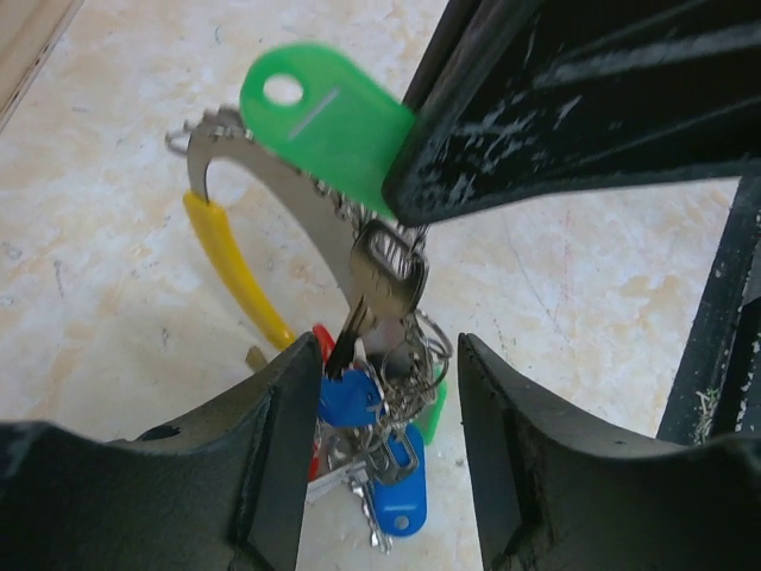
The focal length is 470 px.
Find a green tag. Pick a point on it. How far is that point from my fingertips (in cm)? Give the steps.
Where the fingertips would meet: pixel (389, 346), depth ≈ 14.9 cm
Green tag: pixel (345, 131), depth ≈ 7.9 cm
Forward = object depth - fingertip depth = 7.9 - 14.9 = -7.0 cm
Right of the fingertips ≈ -0.8 cm
Down from the fingertips ≈ -4.5 cm
Distance = √(forward² + right² + down²) = √((-7.0)² + (-0.8)² + (-4.5)²) = 8.4 cm
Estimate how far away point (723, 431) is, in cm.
27.1
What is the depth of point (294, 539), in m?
0.110
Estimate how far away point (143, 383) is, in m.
0.200
